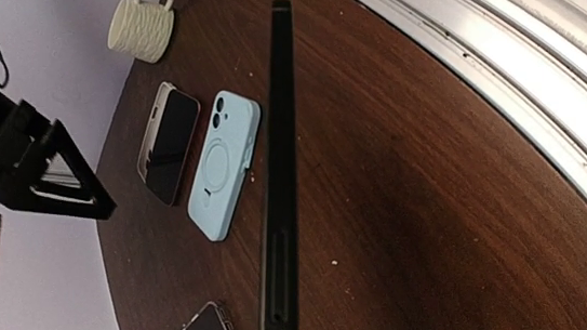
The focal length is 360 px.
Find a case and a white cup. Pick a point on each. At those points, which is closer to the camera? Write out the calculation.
Case: pixel (235, 118), depth ≈ 35.6 cm
White cup: pixel (141, 27), depth ≈ 51.2 cm
Compare the depths: 35.6 < 51.2
Closer to the camera: case
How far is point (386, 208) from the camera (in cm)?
23.4
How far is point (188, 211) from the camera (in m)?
0.413
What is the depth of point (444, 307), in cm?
19.3
